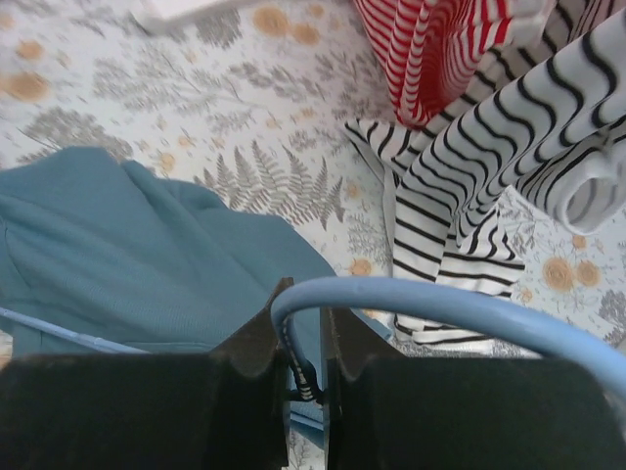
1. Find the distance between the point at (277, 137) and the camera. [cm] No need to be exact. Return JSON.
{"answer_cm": 39}
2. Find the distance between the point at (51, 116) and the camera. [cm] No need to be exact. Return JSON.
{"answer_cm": 35}
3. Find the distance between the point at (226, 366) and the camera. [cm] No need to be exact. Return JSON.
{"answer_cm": 4}
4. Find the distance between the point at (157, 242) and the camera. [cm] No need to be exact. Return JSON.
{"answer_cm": 29}
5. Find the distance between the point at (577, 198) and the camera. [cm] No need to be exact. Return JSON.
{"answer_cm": 18}
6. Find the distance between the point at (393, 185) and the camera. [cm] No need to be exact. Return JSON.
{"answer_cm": 38}
